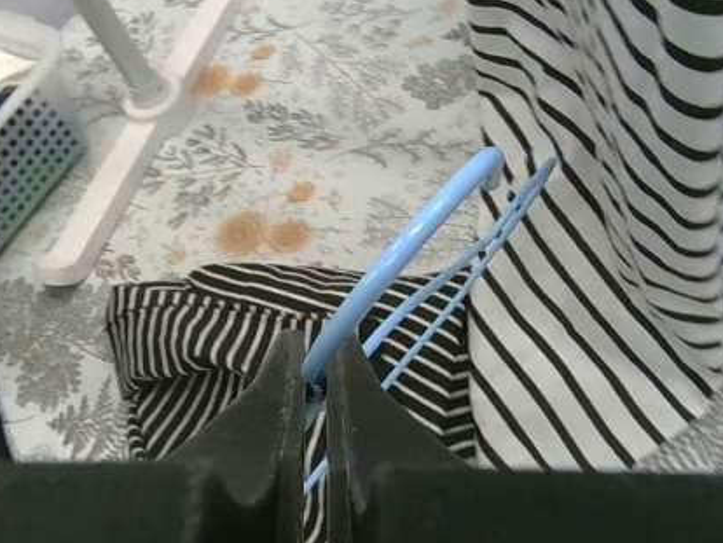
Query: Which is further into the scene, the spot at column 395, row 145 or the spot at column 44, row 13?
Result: spot at column 44, row 13
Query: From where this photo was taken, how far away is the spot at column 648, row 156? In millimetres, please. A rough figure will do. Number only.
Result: 247
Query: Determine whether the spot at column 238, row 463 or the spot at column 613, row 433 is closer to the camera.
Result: spot at column 238, row 463
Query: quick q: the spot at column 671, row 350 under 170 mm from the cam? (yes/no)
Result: no
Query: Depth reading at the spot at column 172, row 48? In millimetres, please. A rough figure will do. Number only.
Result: 651
